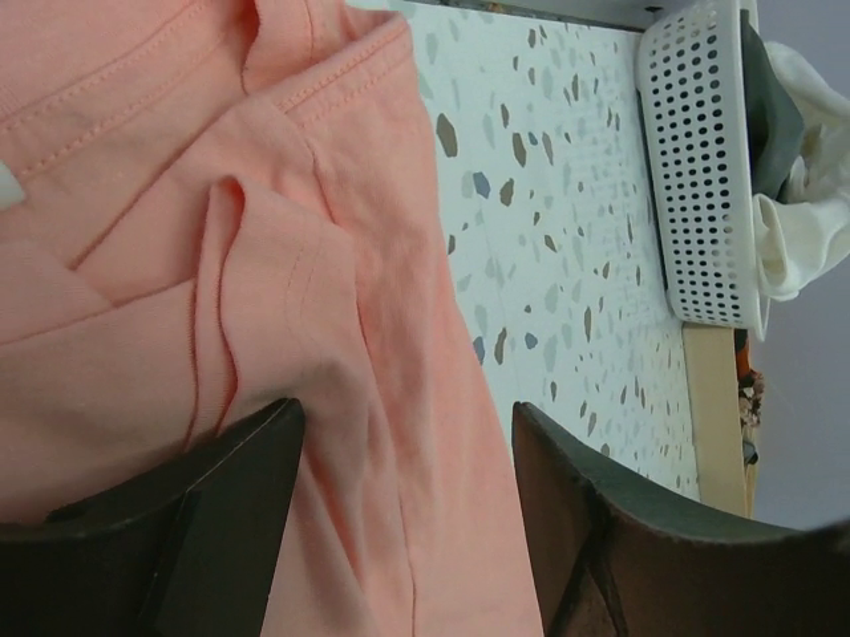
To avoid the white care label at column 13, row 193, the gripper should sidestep right.
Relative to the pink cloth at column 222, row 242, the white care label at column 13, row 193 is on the left in the image.
